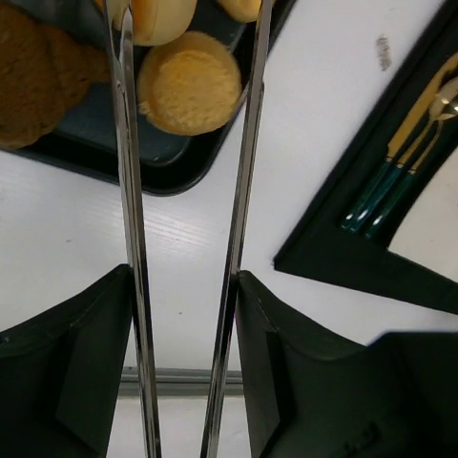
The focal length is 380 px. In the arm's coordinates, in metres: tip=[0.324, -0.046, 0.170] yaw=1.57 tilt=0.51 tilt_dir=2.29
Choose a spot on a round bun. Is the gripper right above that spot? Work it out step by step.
Round bun: pixel (188, 81)
Where the gripper would land: (107, 152)
Error right in the picture: about 0.049 m
Error up in the picture: about 0.051 m
Picture right, in the arm's axes = (cos(yaw), sin(yaw)) = (cos(1.57), sin(1.57)) = (0.001, 1.000)
Picture up, in the arm's axes = (-sin(yaw), cos(yaw)) = (-1.000, 0.001)
Move = error right * picture right + error up * picture up = 0.049 * (0.001, 1.000) + 0.051 * (-1.000, 0.001) = (-0.051, 0.049) m
New position = tip + move = (0.324, -0.046) + (-0.051, 0.049) = (0.273, 0.003) m
Length of the move = sqrt((-0.051)^2 + 0.049^2) = 0.071 m
Lined up (within 0.02 m)? 0.071 >= 0.02, so no
